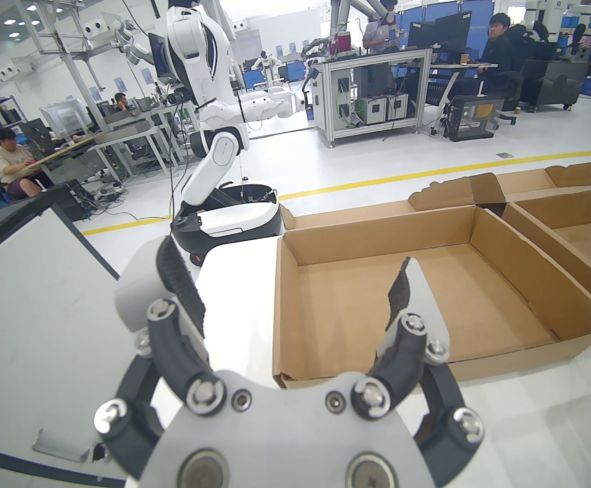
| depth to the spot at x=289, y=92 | 98 centimetres |
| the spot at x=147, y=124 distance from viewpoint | 302 centimetres |
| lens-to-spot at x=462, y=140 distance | 245 centimetres |
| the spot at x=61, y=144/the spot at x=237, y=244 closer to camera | the spot at x=237, y=244 |
